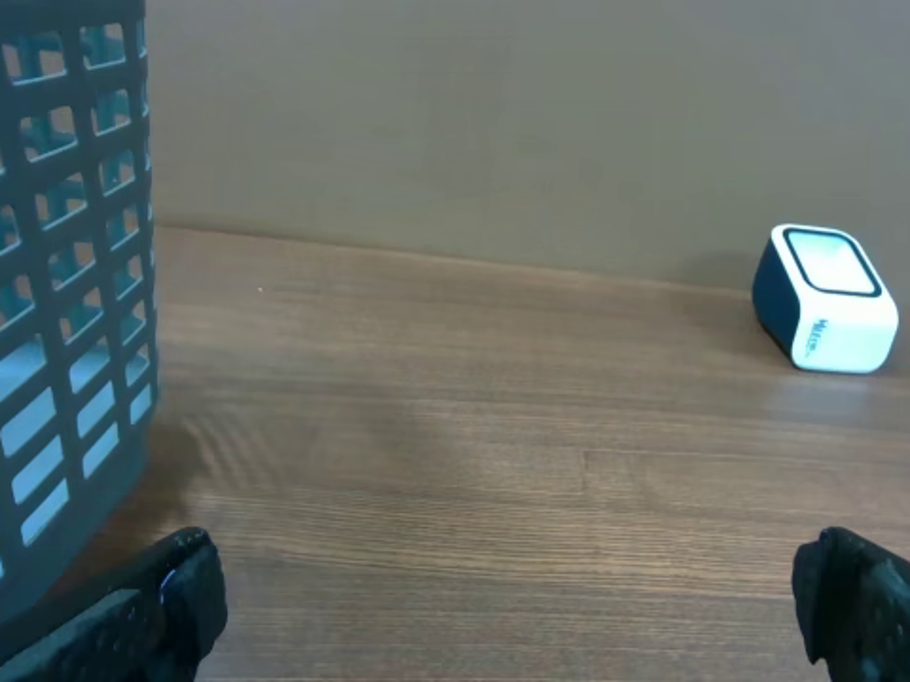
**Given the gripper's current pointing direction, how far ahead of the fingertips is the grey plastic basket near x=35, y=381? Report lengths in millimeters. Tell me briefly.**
Approx. 114 millimetres.

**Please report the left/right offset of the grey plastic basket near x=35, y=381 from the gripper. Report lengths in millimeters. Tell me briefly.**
It comes to 169 millimetres to the left.

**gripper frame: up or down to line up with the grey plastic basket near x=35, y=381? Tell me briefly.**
You'd move down.

